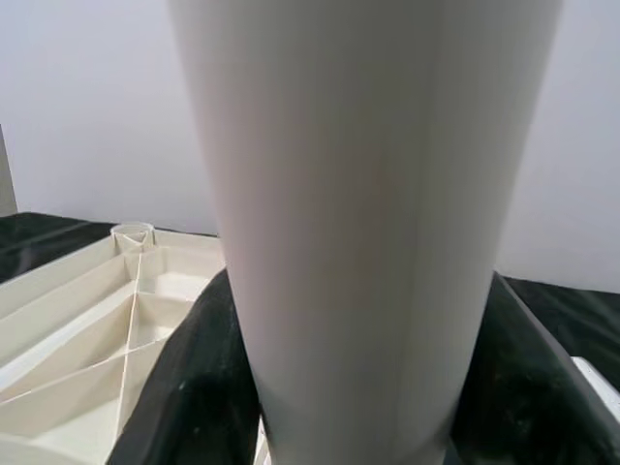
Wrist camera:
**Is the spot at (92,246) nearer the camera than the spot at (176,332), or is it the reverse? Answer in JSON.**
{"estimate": "spot at (176,332)"}

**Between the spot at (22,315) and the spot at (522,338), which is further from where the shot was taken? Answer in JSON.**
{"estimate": "spot at (22,315)"}

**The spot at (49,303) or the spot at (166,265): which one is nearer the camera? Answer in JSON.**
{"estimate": "spot at (49,303)"}

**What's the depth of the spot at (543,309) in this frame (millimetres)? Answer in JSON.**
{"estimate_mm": 444}

